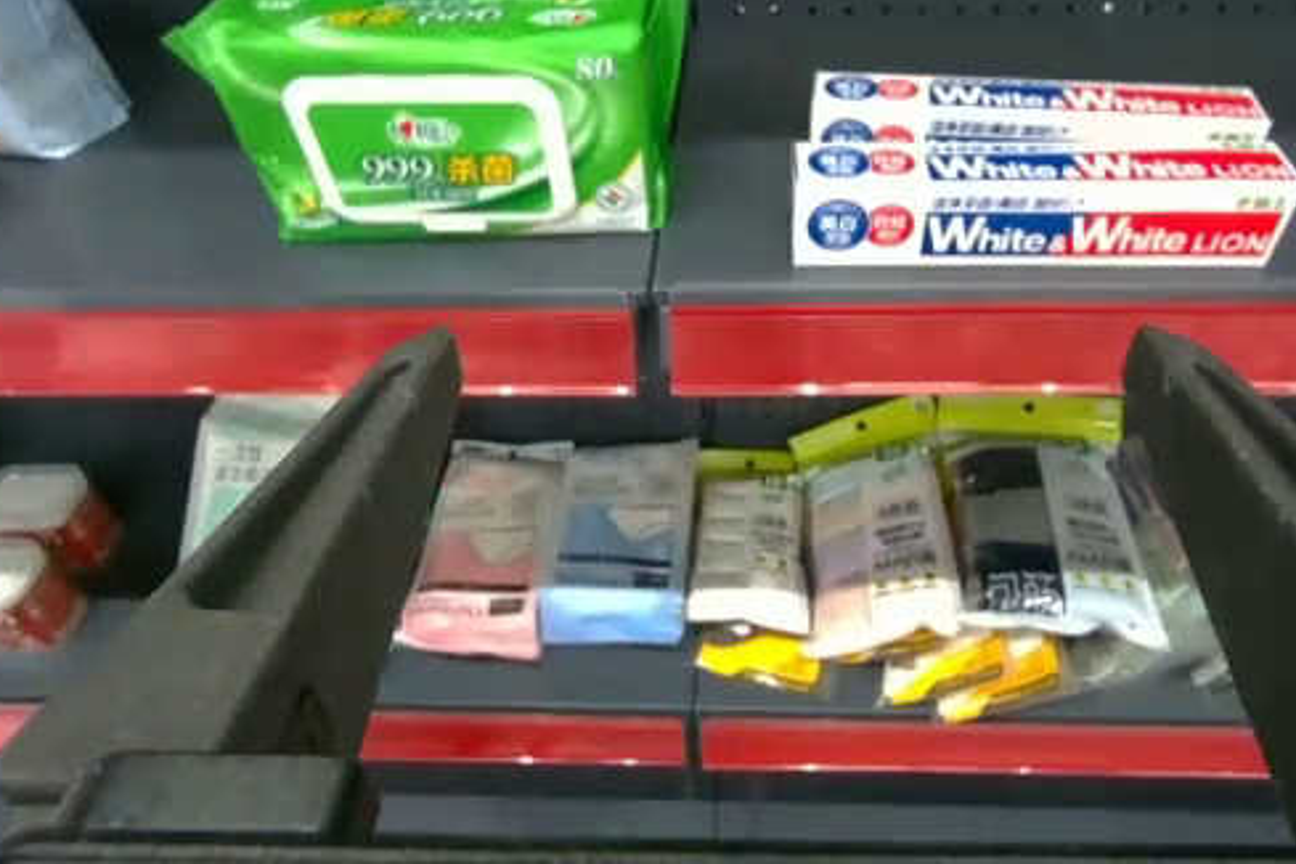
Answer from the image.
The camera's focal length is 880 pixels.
the white pack at (751,576)-the green wipes pack at (449,107) closer to camera: the green wipes pack
object width the white pack at (751,576): 9.0 centimetres
the green wipes pack at (449,107) → the white pack at (751,576) length: 47.4 centimetres
